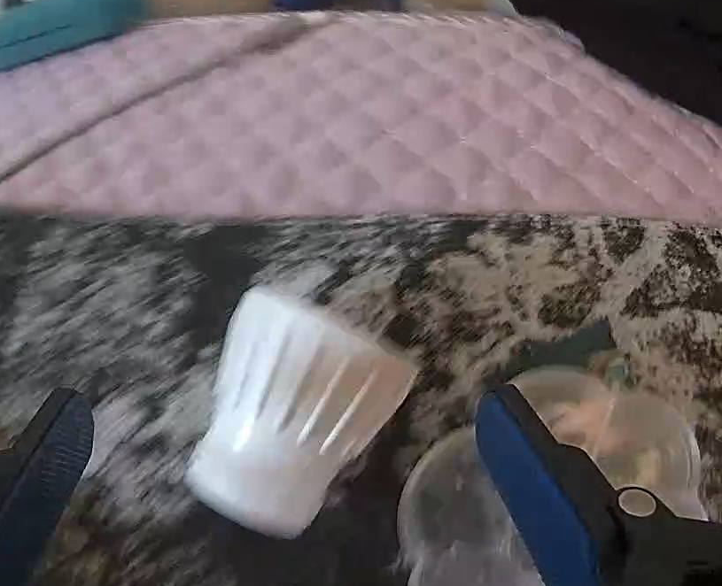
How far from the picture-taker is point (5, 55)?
0.288 meters

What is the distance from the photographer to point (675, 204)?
214 mm

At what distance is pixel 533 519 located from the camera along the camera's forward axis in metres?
0.086

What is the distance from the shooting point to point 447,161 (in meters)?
0.231

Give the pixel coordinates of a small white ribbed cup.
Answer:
(306, 427)

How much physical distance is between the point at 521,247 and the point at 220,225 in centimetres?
12.1

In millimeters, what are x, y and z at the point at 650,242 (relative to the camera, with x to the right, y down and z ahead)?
(121, -18, 203)

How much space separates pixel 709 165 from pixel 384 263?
0.173 m

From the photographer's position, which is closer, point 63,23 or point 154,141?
point 154,141

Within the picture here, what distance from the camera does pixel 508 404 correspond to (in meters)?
0.106

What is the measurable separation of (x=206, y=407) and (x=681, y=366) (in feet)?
0.569

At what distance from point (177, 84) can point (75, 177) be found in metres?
0.076

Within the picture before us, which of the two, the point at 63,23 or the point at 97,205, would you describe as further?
the point at 63,23

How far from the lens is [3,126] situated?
0.865ft

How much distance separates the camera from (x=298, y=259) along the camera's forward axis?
0.208 m

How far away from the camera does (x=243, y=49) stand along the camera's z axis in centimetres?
27.4

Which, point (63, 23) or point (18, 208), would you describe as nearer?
point (18, 208)

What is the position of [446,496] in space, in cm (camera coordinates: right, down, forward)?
(2.8, 6.2, 15.8)
